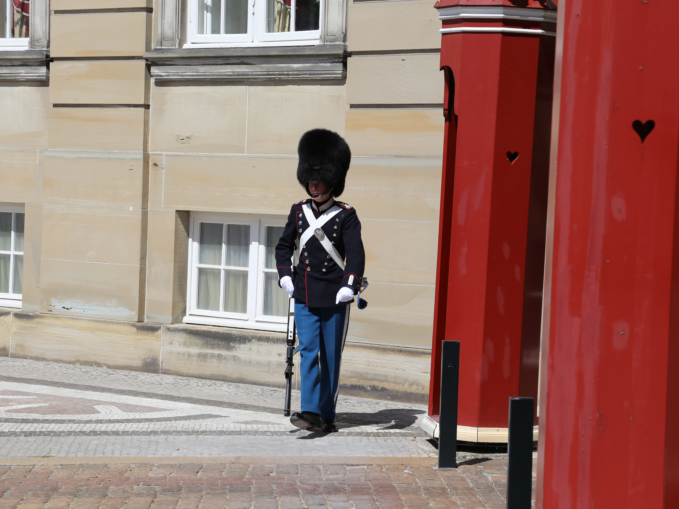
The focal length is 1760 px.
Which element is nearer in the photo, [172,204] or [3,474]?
[3,474]

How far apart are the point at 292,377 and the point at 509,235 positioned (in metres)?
5.10

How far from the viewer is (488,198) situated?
1073cm

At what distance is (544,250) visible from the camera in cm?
1119

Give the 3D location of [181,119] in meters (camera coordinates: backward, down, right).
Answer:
(-17.21, -1.31, -1.54)

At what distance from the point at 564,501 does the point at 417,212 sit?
982cm

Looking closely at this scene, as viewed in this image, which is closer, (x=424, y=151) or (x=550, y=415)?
(x=550, y=415)

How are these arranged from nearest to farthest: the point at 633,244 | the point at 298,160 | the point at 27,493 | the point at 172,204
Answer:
1. the point at 633,244
2. the point at 27,493
3. the point at 298,160
4. the point at 172,204

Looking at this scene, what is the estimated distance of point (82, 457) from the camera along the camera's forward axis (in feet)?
34.6

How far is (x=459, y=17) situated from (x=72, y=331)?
327 inches

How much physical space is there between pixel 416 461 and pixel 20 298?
937 centimetres

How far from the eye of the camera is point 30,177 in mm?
18474

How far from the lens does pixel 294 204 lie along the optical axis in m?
12.5

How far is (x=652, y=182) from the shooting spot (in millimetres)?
5038

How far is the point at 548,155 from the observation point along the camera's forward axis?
430 inches

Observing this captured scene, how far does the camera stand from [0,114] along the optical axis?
18.8m

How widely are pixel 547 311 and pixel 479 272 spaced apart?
5.22 metres

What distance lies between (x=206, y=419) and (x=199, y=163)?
4.38 m

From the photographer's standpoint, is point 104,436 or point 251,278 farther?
point 251,278

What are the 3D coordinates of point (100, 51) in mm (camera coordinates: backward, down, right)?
(-17597, -2028, -2388)

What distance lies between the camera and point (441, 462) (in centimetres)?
1034

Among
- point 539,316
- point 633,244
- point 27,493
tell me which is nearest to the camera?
point 633,244

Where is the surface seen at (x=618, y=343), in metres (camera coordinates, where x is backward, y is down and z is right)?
(-5.16, 0.26, 0.82)
